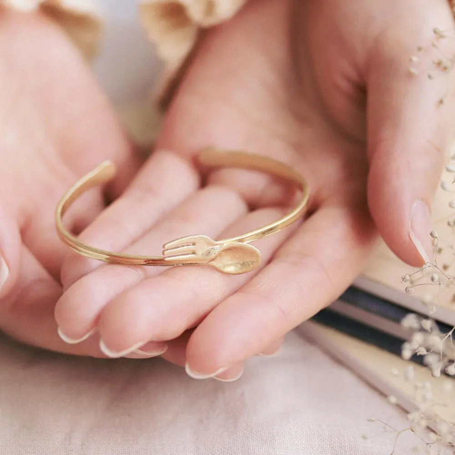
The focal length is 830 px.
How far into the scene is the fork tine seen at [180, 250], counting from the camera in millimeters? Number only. 199
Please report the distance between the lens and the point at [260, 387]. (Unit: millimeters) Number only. 206
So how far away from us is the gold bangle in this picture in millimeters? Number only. 200
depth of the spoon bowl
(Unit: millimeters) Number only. 201
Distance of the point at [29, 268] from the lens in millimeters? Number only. 212
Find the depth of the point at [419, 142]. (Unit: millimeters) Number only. 199
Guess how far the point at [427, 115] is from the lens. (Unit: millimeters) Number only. 201
